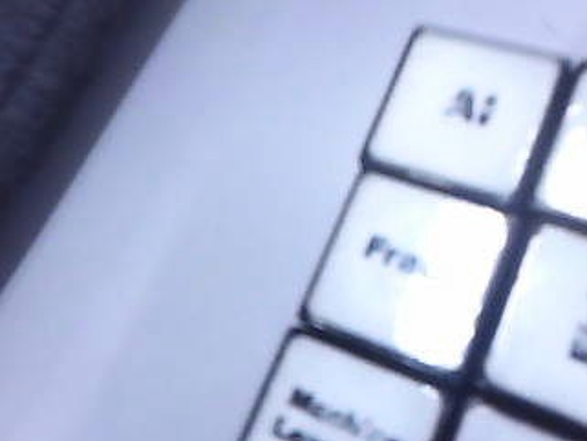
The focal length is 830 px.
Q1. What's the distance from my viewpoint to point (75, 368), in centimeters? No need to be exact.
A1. It's about 16 centimeters away.

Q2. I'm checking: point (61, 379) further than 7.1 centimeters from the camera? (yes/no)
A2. yes

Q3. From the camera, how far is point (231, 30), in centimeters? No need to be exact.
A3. It's roughly 17 centimeters from the lens.

